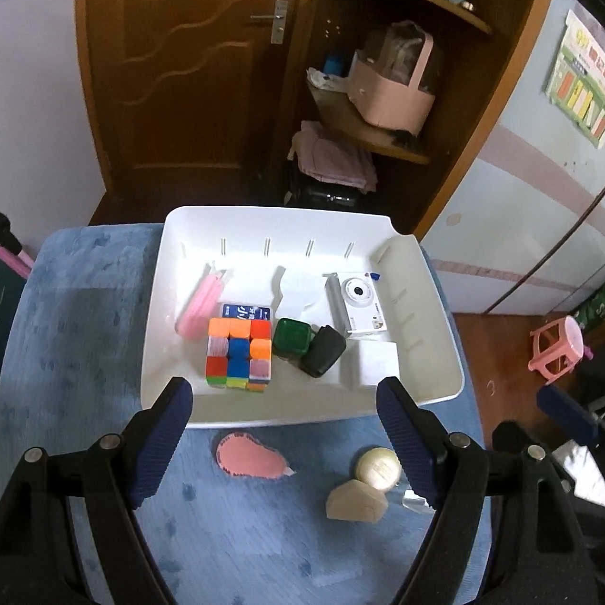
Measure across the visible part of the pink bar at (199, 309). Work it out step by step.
Real span ≈ 8.8 cm
Edge pixels: (186, 340), (215, 272)
Apparent span = √((215 - 186)² + (340 - 272)²) = 74 px
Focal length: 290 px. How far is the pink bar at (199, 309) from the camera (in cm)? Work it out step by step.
Distance = focal length · real span / apparent span = 290 · 8.8 / 74 = 34.5 cm
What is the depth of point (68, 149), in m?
0.804
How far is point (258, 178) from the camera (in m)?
1.301
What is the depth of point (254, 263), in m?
0.390
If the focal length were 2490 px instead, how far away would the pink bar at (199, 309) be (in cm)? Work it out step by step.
Distance = focal length · real span / apparent span = 2490 · 8.8 / 74 = 296.1 cm
